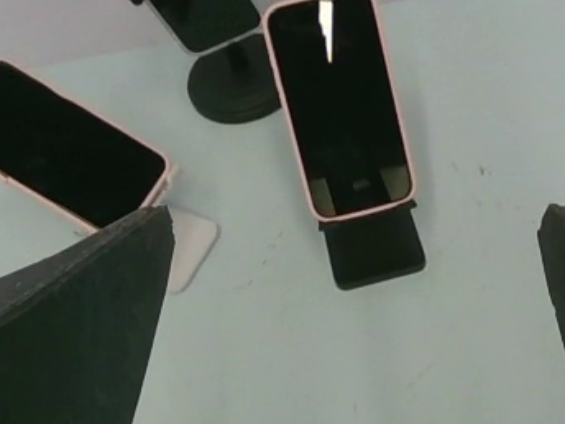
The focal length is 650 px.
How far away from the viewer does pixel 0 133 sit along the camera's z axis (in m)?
0.455

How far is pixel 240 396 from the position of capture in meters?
0.456

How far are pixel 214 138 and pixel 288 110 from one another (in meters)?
0.191

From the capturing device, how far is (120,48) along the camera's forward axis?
27.46 inches

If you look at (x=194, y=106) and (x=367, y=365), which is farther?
(x=194, y=106)

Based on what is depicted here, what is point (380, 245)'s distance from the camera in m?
0.485

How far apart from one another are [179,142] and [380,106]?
0.245m

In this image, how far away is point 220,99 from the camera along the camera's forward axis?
1.974 feet

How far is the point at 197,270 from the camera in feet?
1.707

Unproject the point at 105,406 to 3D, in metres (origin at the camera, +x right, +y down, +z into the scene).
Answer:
(-0.031, 0.034, 0.121)

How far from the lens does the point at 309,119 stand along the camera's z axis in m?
0.419

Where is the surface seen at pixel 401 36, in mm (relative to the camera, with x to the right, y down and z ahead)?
(118, -173, 617)

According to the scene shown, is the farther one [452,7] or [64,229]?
[452,7]

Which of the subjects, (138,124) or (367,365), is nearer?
(367,365)

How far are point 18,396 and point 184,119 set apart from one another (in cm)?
54.2

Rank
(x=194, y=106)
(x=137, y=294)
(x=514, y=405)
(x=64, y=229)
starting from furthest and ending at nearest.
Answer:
(x=194, y=106)
(x=64, y=229)
(x=514, y=405)
(x=137, y=294)

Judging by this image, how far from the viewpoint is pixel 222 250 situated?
525 mm

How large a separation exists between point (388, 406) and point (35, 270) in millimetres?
354

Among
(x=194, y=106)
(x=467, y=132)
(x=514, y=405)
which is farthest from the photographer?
(x=194, y=106)

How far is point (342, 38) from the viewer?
1.320ft

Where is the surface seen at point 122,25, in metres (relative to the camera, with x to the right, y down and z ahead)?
(-0.165, -0.194, 0.672)

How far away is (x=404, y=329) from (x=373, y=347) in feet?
0.082

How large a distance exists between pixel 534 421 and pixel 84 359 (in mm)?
359
